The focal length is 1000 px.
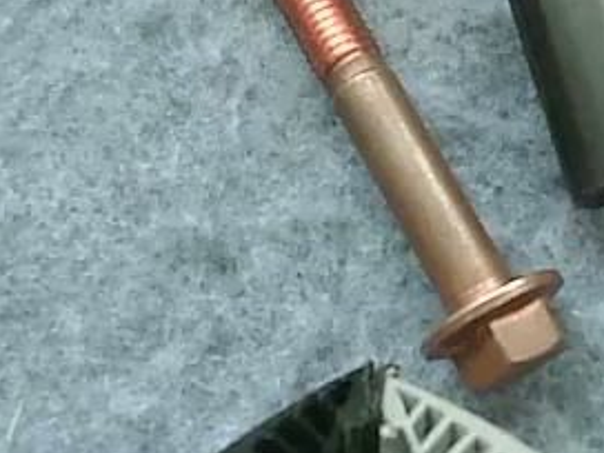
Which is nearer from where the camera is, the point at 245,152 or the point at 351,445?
the point at 351,445

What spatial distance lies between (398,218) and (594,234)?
0.027m

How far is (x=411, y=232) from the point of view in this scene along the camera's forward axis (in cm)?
13.2

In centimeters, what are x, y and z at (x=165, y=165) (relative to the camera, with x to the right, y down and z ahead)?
(-2.0, -0.9, 15.3)

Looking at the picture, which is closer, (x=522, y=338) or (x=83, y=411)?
(x=522, y=338)

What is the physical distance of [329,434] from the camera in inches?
4.56

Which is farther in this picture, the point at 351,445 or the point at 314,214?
the point at 314,214

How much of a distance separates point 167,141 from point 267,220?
2.0cm

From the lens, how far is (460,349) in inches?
4.97

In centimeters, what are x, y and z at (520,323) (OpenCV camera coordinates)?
(2.7, 1.2, 12.1)

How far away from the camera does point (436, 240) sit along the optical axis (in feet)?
0.425

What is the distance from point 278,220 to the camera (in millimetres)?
147

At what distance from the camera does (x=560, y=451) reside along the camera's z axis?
0.433 feet

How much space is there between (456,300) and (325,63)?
0.126 feet

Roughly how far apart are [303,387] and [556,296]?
0.038m

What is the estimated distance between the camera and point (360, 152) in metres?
0.139

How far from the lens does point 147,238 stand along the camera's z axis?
15.3 cm
